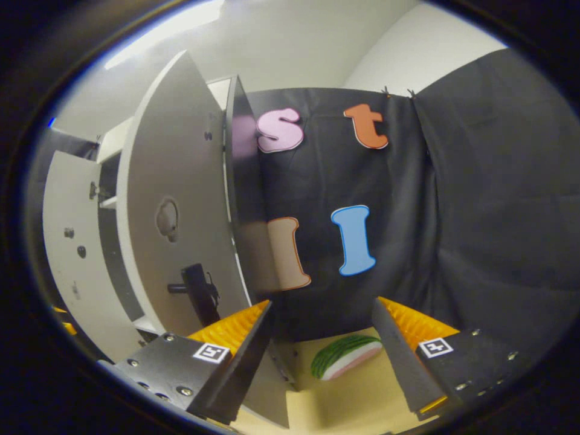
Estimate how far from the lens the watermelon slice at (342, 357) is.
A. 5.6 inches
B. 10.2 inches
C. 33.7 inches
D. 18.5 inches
D
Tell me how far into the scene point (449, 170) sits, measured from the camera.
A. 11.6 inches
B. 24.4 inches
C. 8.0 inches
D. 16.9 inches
B
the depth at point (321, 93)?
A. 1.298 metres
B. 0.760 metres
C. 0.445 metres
B
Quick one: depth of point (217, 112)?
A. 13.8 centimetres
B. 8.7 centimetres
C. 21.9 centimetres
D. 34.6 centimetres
D
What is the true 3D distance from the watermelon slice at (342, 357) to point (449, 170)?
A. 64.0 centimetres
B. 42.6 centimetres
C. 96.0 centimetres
C
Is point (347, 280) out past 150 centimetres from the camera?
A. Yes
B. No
B
